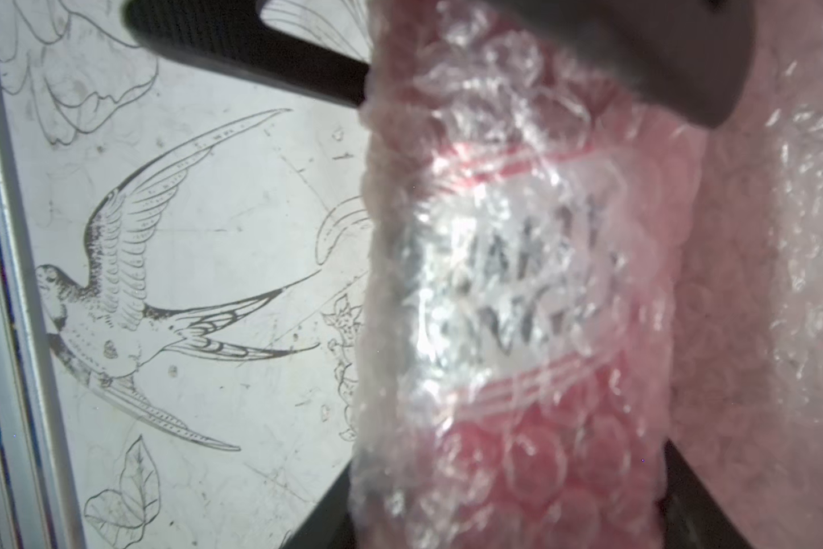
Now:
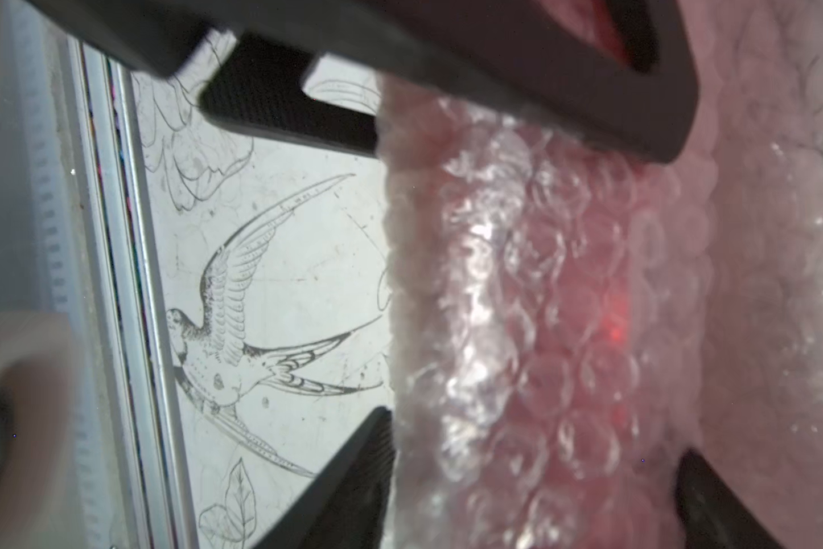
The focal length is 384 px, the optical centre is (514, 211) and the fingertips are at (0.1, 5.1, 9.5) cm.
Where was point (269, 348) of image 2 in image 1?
[178, 309]
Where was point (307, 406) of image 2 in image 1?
[226, 373]
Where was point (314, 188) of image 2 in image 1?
[239, 123]
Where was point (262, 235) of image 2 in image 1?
[170, 177]
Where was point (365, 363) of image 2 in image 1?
[299, 323]
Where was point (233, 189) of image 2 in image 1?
[130, 121]
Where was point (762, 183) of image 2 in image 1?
[743, 156]
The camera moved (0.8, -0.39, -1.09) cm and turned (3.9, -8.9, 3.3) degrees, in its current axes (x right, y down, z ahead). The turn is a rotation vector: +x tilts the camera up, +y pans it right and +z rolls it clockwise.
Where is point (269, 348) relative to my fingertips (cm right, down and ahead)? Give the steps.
Same point in image 1: (178, 309)
Lens distortion: small
Corrected for the turn = (178, 309) rotated by (-3.9, 8.9, -3.3) degrees = (272, 341)
Parallax in y = 341 − 348 = -7 px, too small to triangulate
Depth by eye ≈ 18.3 cm
Right of the camera ≈ -11.7 cm
Down from the camera ≈ 6.1 cm
Offset = (right, down, depth) − fingertips = (-11.7, 6.1, 18.3) − (0.1, 5.1, 9.5) = (-11.8, 1.0, 8.8) cm
Between the fingers? no
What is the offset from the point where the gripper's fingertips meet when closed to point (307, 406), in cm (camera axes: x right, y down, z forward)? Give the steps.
Same point in image 1: (226, 373)
Lens distortion: small
Corrected for the turn = (226, 373) rotated by (-3.9, 8.9, -3.3) degrees = (312, 401)
Parallax in x = 312 − 307 = 5 px, too small to triangulate
Depth by eye ≈ 17.4 cm
Right of the camera ≈ -9.4 cm
Down from the camera ≈ 8.3 cm
Offset = (right, down, depth) − fingertips = (-9.4, 8.3, 17.4) − (0.1, 5.1, 9.5) = (-9.5, 3.2, 7.9) cm
Between the fingers? no
